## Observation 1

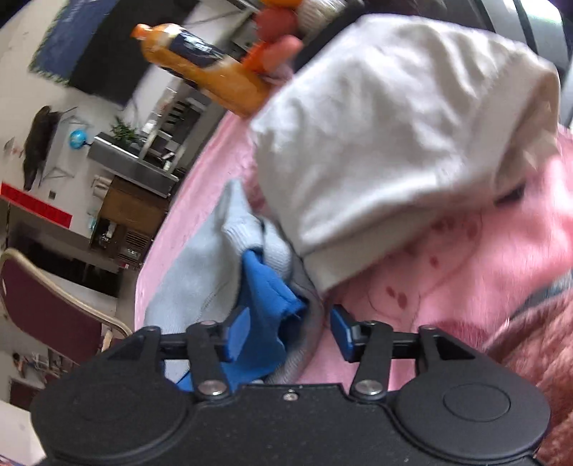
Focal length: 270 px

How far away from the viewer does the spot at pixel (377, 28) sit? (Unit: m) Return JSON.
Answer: {"result_m": 0.149}
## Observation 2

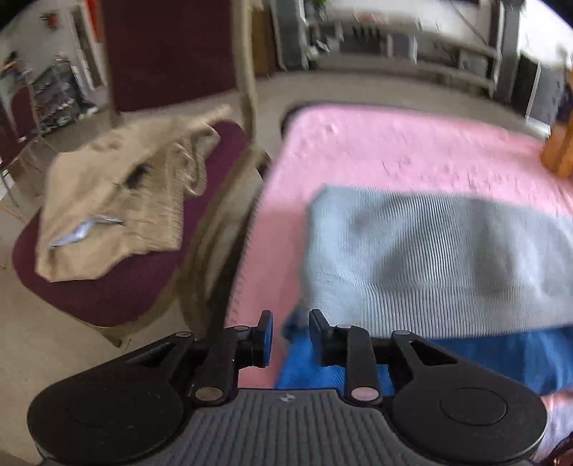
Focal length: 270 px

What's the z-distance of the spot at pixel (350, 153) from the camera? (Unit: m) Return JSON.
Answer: {"result_m": 0.385}
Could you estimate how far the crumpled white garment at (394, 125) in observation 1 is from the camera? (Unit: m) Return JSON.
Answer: {"result_m": 0.129}
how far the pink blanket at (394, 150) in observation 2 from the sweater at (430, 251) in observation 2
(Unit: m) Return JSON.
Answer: {"result_m": 0.230}
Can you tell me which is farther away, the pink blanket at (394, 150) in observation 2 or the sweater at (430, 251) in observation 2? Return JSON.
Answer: {"result": "pink blanket"}
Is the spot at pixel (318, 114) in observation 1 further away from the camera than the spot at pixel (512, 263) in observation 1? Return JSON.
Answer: {"result": true}
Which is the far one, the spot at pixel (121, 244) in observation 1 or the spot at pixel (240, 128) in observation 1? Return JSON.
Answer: {"result": "spot at pixel (121, 244) in observation 1"}
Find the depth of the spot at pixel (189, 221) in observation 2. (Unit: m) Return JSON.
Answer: {"result_m": 0.265}
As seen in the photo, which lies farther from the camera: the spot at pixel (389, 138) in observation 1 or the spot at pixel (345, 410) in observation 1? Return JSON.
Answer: {"result": "spot at pixel (389, 138) in observation 1"}
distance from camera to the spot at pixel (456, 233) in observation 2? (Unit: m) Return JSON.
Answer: {"result_m": 0.228}
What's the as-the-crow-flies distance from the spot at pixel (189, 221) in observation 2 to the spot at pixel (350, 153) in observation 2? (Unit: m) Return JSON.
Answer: {"result_m": 0.259}
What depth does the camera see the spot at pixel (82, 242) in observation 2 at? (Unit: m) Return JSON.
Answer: {"result_m": 0.204}
